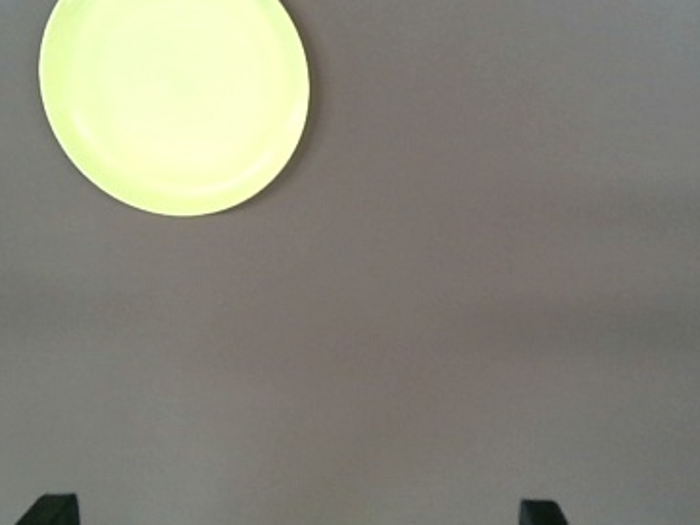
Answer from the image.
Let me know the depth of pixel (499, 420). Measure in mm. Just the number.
620
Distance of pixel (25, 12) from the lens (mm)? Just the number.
512
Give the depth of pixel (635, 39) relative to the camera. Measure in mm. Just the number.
514
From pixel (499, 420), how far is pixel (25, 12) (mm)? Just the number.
476
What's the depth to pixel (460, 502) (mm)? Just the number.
648
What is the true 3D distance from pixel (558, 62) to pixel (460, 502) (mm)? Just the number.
376
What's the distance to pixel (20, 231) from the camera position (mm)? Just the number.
568
